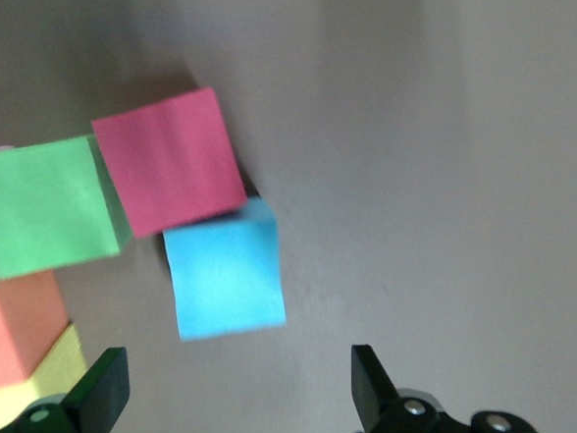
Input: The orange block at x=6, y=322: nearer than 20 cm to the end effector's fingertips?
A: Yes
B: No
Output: A
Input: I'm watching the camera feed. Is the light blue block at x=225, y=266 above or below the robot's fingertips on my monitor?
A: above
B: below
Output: A
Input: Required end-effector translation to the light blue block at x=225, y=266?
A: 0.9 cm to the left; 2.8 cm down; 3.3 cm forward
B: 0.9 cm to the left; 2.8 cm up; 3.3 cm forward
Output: B
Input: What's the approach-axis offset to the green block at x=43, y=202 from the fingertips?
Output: 1.4 cm.
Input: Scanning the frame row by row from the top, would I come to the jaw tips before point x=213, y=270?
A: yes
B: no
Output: B
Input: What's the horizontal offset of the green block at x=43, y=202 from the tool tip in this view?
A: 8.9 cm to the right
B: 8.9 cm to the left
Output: B
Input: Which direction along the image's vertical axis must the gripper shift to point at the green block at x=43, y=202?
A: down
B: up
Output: B
